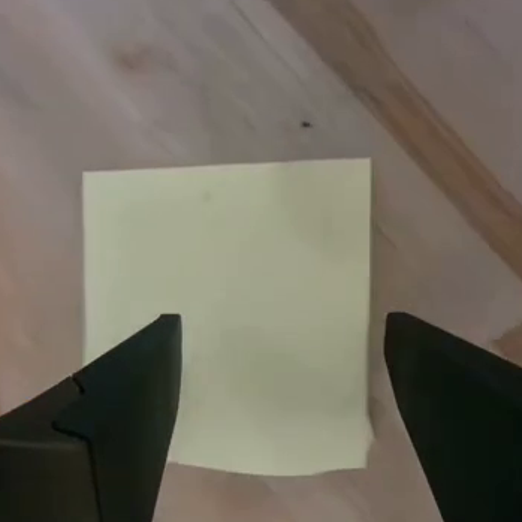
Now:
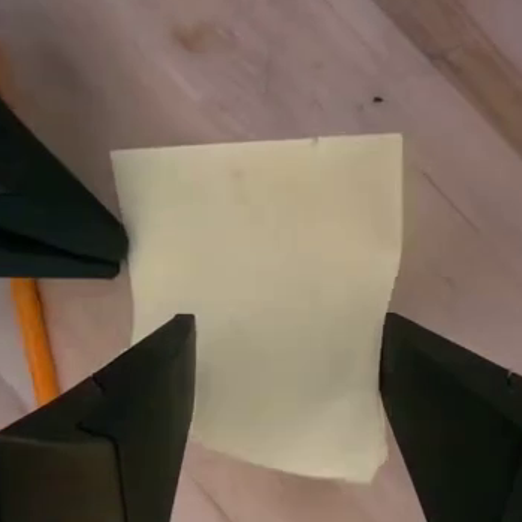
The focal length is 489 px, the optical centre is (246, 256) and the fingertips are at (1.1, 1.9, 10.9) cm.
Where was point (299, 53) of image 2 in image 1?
[234, 79]
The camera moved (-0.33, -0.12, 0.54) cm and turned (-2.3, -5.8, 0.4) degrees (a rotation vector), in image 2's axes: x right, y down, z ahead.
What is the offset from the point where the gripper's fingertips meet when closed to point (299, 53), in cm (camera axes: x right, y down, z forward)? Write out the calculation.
In image 1: (234, 79)
Lens distortion: small
Without the rotation = (234, 79) rotated by (2.3, 5.8, -0.4) degrees = (282, 56)
Disparity in x = 282 - 299 = -17 px
Pixels from centre = 282 - 246 = 36 px
Depth = (focal length × move right - pixels from centre × move ahead) / disparity = (489 × (-0.33) - 36 × 0.54) / (-17) = (-161.37 - 19.44) / (-17) = -180.81 / (-17) = 10.6 cm
Right of the camera = (x - centre x) × depth / focal length = (299 - 246) × 10.6 / 489 = 1.1 cm
Down from the camera = (y - centre y) × depth / focal length = (53 - 256) × 10.6 / 489 = -4.4 cm
Offset = (right, down, depth) - fingertips = (1.1, -4.4, 10.6) - (1.1, 1.9, 10.9) = (0.0, -6.3, -0.3) cm
Would the fingertips close on that exact spot? no
